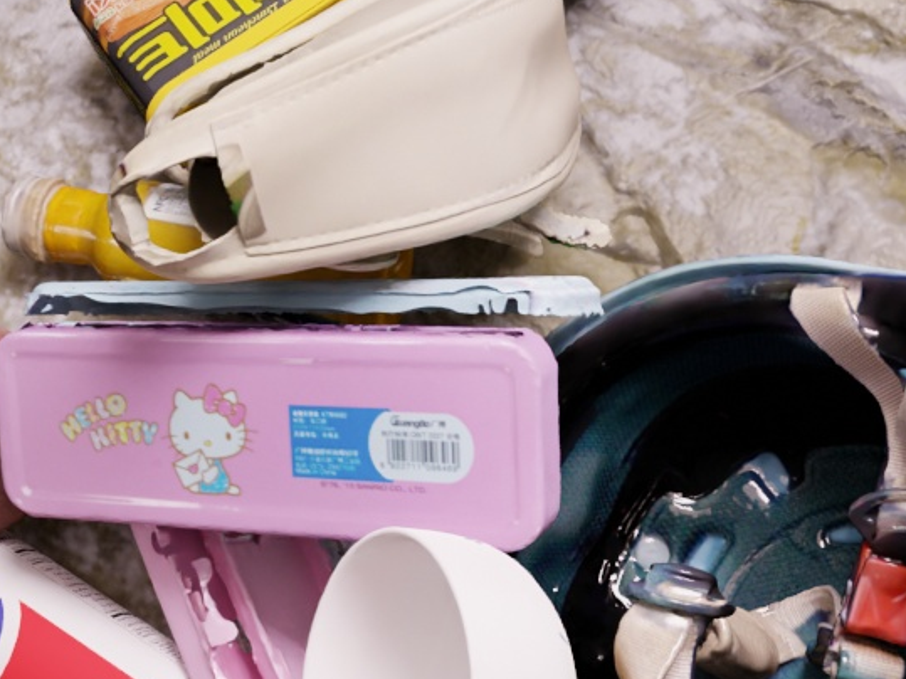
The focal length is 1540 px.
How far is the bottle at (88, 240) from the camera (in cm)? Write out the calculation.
Endpoints: (2, 204), (406, 276)
Physical size ≈ 18.5 cm
Size in the image = √((406 − 2)² + (276 − 204)²) = 410 px
Depth = focal length × physical size ÷ size in the image = 1540 × 18.5 ÷ 410 = 69.5 cm
